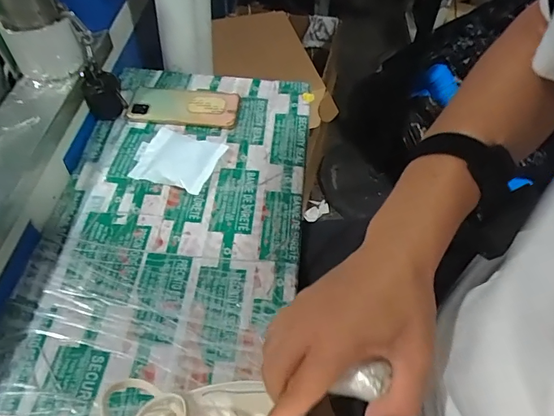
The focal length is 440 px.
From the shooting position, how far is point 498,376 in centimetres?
24.2

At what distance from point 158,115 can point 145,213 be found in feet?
0.591

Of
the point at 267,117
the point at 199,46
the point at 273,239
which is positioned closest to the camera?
the point at 273,239

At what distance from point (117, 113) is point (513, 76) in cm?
54.5

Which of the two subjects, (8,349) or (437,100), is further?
(437,100)

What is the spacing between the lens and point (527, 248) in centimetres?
23.1

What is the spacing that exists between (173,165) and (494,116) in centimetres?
40.0

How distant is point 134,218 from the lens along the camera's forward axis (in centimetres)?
55.9

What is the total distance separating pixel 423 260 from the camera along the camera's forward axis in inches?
12.52

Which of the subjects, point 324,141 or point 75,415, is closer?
point 75,415

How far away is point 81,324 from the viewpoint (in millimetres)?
471

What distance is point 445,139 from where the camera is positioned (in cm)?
35.2

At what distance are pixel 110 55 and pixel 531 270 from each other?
705mm

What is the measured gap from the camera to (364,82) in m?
1.650

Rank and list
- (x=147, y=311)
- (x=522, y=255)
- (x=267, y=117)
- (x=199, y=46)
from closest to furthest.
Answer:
(x=522, y=255) → (x=147, y=311) → (x=267, y=117) → (x=199, y=46)

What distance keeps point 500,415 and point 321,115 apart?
83.9cm

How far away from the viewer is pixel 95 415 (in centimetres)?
41.8

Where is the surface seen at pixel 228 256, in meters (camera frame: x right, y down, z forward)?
(-0.059, 0.059, 0.531)

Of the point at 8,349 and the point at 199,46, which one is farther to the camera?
the point at 199,46

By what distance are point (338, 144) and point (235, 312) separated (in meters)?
1.087

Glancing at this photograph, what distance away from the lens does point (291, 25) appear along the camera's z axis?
1324 mm

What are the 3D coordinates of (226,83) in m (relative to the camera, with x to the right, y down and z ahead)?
(-0.083, -0.208, 0.731)

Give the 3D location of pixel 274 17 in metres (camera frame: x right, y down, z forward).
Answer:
(-0.007, -0.546, 1.253)
